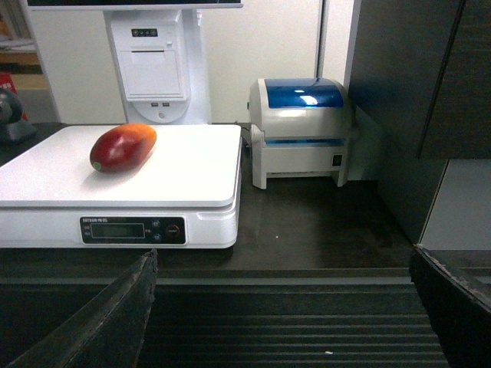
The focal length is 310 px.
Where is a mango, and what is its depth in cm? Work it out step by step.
Pixel: (123, 147)
Opposite edges: (92, 147), (152, 147)
Span in pixels = 152 - 92 = 60 px
True span: about 7.7 cm
Distance from the camera = focal length * true span / span in pixels = 310 * 7.7 / 60 = 39.8 cm
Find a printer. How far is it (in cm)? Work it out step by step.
Pixel: (302, 116)
Opposite edges: (250, 134), (356, 130)
Span in pixels = sqrt((356 - 250)^2 + (134 - 130)^2) = 106 px
True span: about 17.4 cm
Distance from the camera = focal length * true span / span in pixels = 310 * 17.4 / 106 = 50.9 cm
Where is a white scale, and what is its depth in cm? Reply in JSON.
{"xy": [189, 214], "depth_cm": 37.6}
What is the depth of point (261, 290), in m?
0.407
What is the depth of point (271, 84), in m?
0.553
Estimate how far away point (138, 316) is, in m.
0.087
